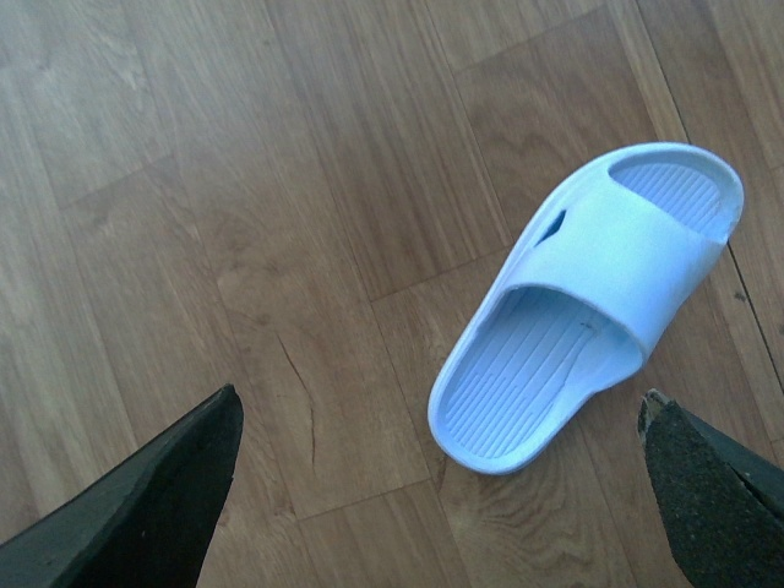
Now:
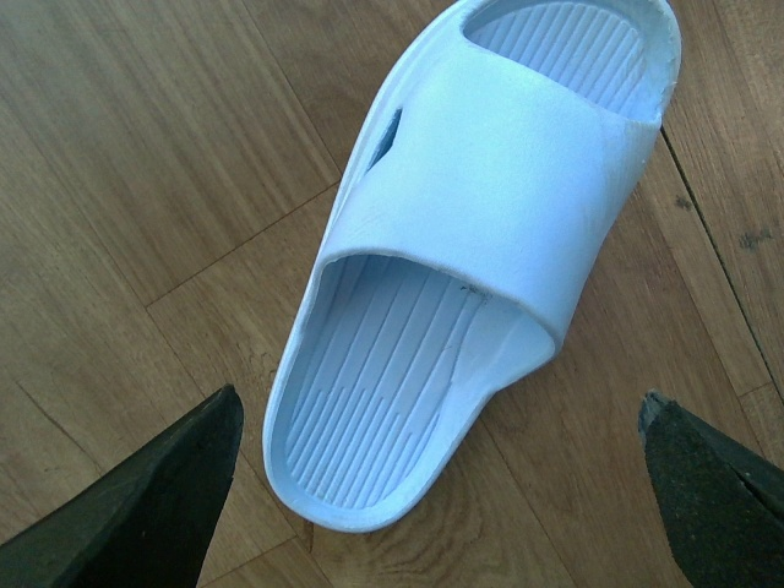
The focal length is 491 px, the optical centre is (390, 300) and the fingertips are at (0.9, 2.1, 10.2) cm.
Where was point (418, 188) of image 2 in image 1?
[574, 255]
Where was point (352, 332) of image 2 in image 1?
[504, 339]
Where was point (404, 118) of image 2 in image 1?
[568, 215]
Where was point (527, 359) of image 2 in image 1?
[620, 373]
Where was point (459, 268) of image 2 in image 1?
[594, 302]
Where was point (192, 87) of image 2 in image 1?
[433, 176]
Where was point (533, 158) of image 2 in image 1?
[643, 250]
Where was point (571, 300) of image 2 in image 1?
[654, 336]
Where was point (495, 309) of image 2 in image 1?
[602, 340]
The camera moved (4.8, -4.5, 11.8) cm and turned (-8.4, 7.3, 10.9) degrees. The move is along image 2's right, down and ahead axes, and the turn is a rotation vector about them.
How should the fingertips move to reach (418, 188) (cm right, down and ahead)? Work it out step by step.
In image 1: (574, 255)
Lens distortion: small
Corrected for the turn = (574, 255) rotated by (8.4, -7.3, -10.9) degrees = (492, 156)
Parallax in x = 492 - 418 = 74 px
Pixels from centre = 492 - 390 = 102 px
Depth = (focal length * move right - pixels from centre * move ahead) / parallax = (491 * 4.8 - 102 * 11.8) / 74 = (2356.8 - 1203.6) / 74 = 1153.2 / 74 = 15.6 cm
Right of the camera = (x - centre x) * depth / focal length = (418 - 390) * 15.6 / 491 = 0.9 cm
Down from the camera = (y - centre y) * depth / focal length = (188 - 300) * 15.6 / 491 = -3.6 cm
From the fingertips = (right, down, depth) - fingertips = (0.9, -3.6, 15.6) - (0.9, 2.1, 10.2) = (0.0, -5.7, 5.4) cm
Would closing now pinch that exact spot? no
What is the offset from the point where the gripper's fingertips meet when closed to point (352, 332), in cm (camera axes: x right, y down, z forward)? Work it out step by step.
In image 1: (504, 339)
Lens distortion: small
Corrected for the turn = (504, 339) rotated by (8.4, -7.3, -10.9) degrees = (438, 251)
Parallax in x = 438 - 352 = 86 px
Pixels from centre = 438 - 390 = 48 px
Depth = (focal length * move right - pixels from centre * move ahead) / parallax = (491 * 4.8 - 48 * 11.8) / 86 = (2356.8 - 566.4) / 86 = 1790.4 / 86 = 20.8 cm
Right of the camera = (x - centre x) * depth / focal length = (352 - 390) * 20.8 / 491 = -1.6 cm
Down from the camera = (y - centre y) * depth / focal length = (332 - 300) * 20.8 / 491 = 1.4 cm
From the fingertips = (right, down, depth) - fingertips = (-1.6, 1.4, 20.8) - (0.9, 2.1, 10.2) = (-2.5, -0.7, 10.6) cm
Would closing now pinch that exact spot? no
